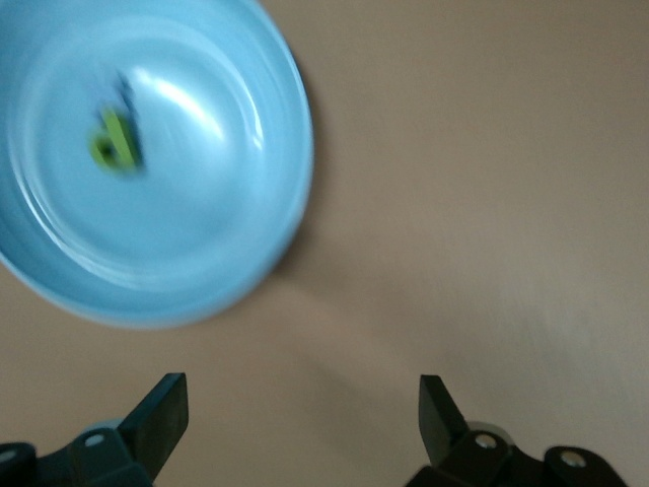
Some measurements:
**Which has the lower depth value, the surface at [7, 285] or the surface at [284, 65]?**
the surface at [284, 65]

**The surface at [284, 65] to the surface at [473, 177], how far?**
approximately 12.4 cm

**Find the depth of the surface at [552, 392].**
approximately 24.8 cm

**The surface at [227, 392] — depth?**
approximately 25.4 cm

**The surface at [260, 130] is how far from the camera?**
approximately 22.3 cm

